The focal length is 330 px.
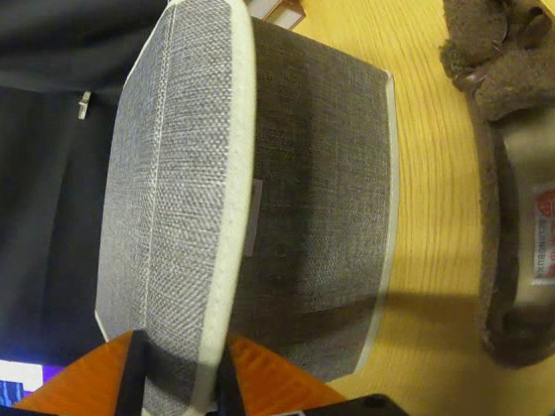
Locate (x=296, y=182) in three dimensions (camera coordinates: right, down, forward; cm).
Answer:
(1.1, -1.6, 18.2)

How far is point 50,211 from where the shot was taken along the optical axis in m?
0.841

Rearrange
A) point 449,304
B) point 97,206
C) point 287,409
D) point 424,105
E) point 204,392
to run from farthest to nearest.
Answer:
point 97,206 → point 424,105 → point 449,304 → point 204,392 → point 287,409

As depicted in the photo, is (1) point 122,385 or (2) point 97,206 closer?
(1) point 122,385

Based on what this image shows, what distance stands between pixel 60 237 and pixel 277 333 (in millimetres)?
938

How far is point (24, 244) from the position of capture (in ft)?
2.564

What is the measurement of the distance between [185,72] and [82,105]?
3.437ft

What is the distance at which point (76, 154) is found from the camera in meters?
0.900

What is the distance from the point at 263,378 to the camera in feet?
0.332

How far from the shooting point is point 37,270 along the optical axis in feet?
2.615

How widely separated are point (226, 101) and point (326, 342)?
18.6 cm

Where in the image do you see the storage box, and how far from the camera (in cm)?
[323, 205], 19.7 cm

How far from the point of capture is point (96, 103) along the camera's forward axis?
3.124 feet

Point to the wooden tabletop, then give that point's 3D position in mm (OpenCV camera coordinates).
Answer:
(434, 227), at (115, 16, 219)

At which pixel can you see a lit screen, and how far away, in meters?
(8, 379), 0.591 meters

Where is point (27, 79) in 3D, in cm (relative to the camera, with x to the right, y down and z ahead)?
(-79.0, -50.3, 77.9)

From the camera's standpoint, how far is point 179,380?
0.110m

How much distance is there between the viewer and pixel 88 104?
936 mm

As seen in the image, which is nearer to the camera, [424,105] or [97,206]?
[424,105]

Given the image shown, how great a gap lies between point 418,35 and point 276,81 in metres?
0.157
